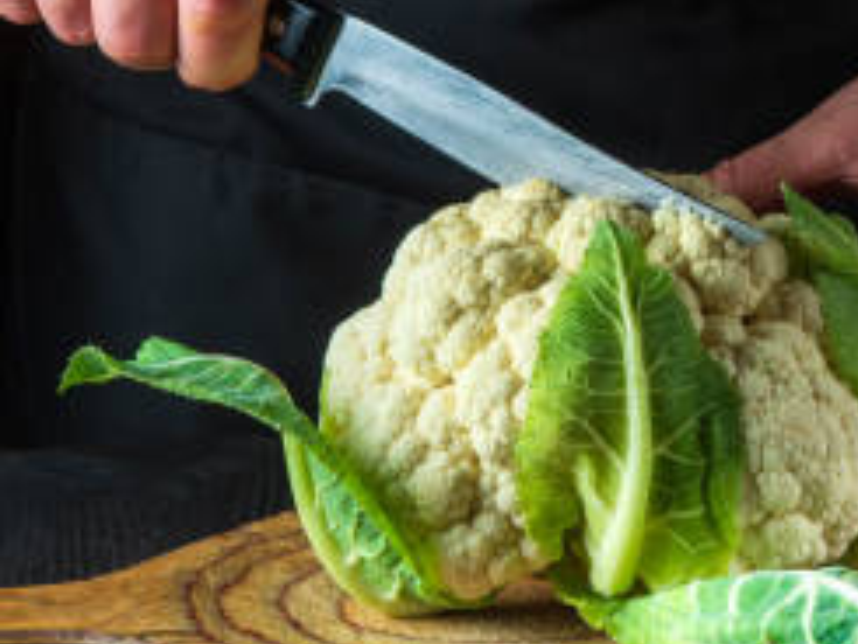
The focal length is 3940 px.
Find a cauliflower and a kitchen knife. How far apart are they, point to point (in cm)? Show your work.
Cauliflower: pixel (492, 341), depth ≈ 116.4 cm
Kitchen knife: pixel (453, 110), depth ≈ 121.5 cm
Gap across the image ≈ 6.9 cm
Depth gap = 121.5 − 116.4 = 5.1 cm
Total distance = √(gap across the image² + depth gap²) = √(6.9² + 5.1²) = 8.6 cm
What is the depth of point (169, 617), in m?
1.130
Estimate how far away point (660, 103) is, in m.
1.427
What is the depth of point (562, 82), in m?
1.429
